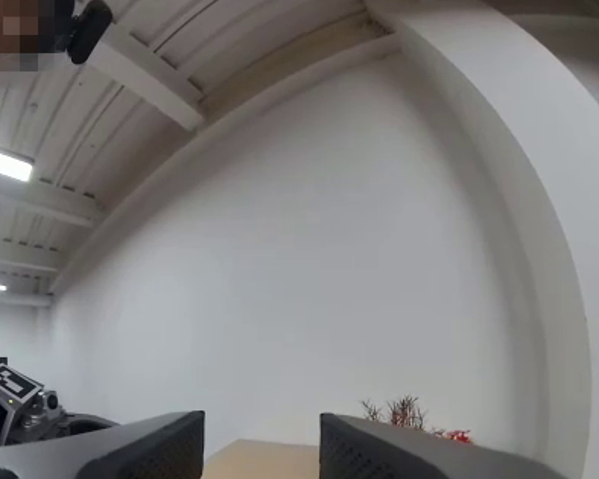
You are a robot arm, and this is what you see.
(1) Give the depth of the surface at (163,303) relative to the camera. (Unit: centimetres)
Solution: 129.2 cm
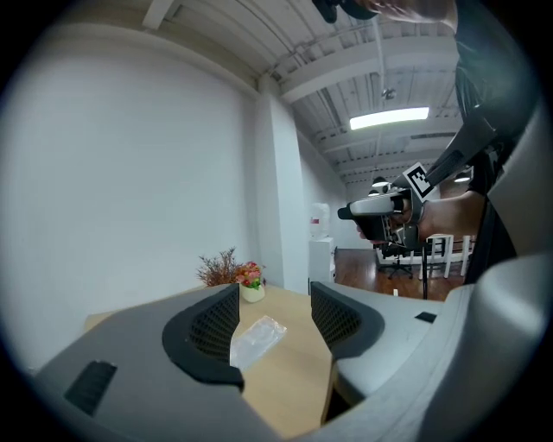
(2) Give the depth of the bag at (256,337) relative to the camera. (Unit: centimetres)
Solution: 36.6 cm
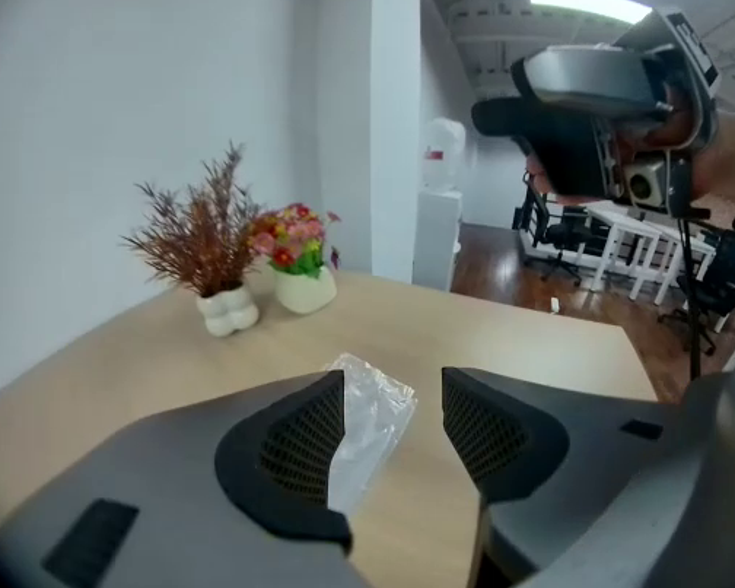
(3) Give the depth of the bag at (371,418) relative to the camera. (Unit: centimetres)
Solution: 24.4 cm
